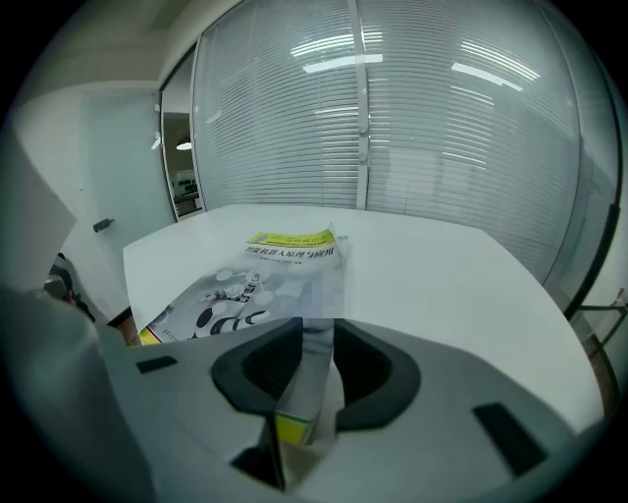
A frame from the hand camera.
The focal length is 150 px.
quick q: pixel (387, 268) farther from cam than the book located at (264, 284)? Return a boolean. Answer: True
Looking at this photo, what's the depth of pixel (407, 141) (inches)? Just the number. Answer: 14.9
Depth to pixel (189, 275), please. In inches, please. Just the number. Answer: 8.0
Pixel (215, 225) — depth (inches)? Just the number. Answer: 17.3
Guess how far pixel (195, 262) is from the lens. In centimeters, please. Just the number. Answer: 23.8
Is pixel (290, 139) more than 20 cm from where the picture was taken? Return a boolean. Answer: True
